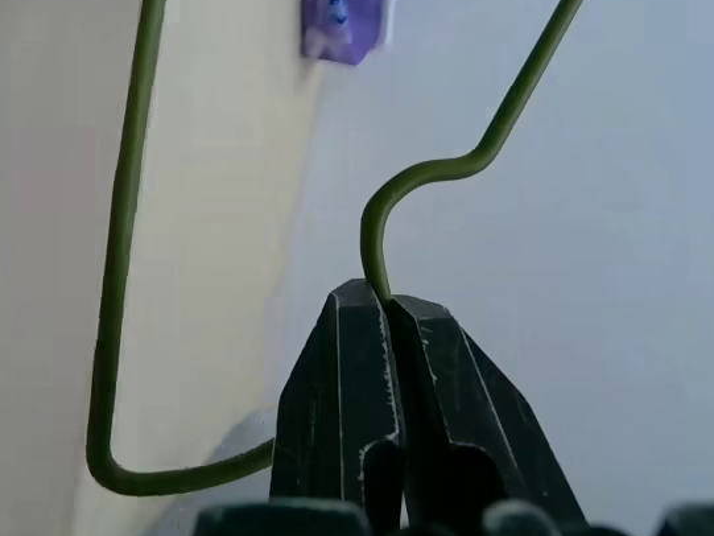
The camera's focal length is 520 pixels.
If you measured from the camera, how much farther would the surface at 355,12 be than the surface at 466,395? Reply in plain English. With the surface at 466,395 set to zero depth, the surface at 355,12 sits at 17.2in.
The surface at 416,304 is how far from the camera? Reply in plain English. The distance between the lens and the surface at 416,304 is 3.2in.
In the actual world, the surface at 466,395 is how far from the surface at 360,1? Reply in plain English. The surface at 466,395 and the surface at 360,1 sit about 20.1in from each other.
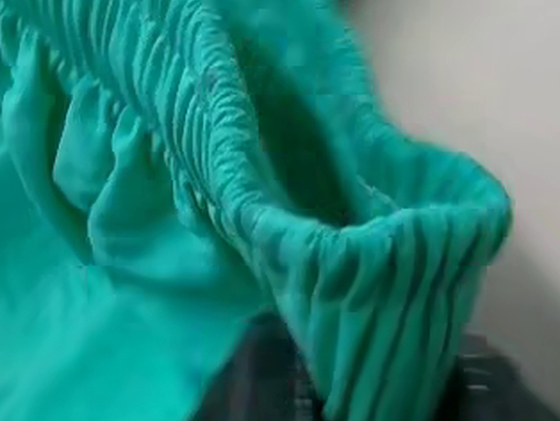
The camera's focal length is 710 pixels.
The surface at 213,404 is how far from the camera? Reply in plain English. The distance between the lens and the surface at 213,404 is 2.5in.
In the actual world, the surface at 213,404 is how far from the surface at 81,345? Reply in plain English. The surface at 213,404 and the surface at 81,345 sit about 4.4in from each other.
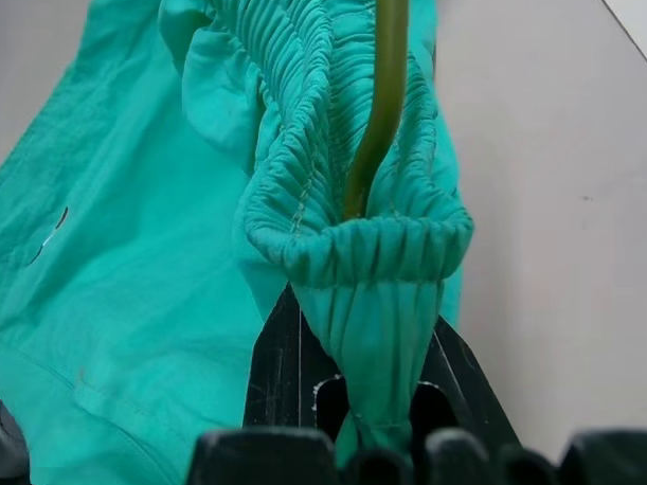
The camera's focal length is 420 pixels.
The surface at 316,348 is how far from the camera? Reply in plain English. The distance between the lens and the surface at 316,348 is 2.5in.
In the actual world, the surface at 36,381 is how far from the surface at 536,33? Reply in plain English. The surface at 36,381 and the surface at 536,33 sit about 12.5in from each other.
